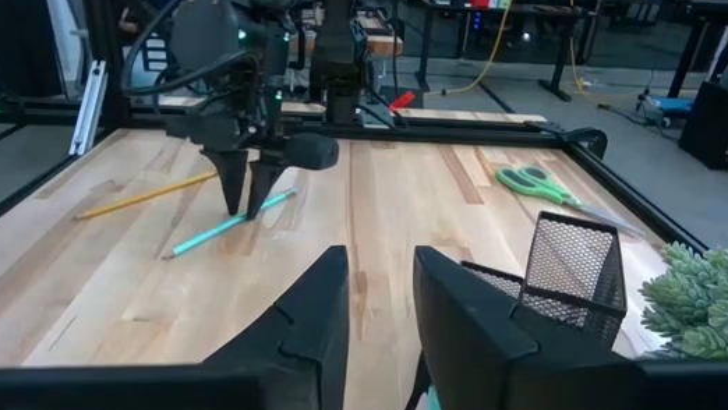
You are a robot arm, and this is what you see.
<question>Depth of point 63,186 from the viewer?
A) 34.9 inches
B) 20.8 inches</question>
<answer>B)</answer>
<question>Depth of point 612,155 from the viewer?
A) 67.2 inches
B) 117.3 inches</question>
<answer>B)</answer>
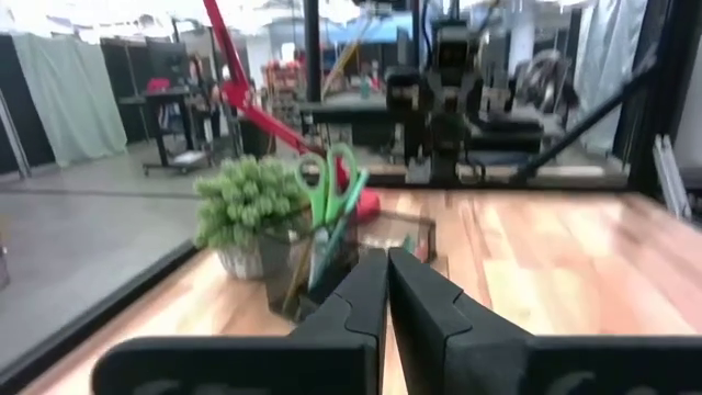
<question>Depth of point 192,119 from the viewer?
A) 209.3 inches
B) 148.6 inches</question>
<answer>B)</answer>
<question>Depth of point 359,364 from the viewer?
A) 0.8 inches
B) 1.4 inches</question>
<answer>B)</answer>
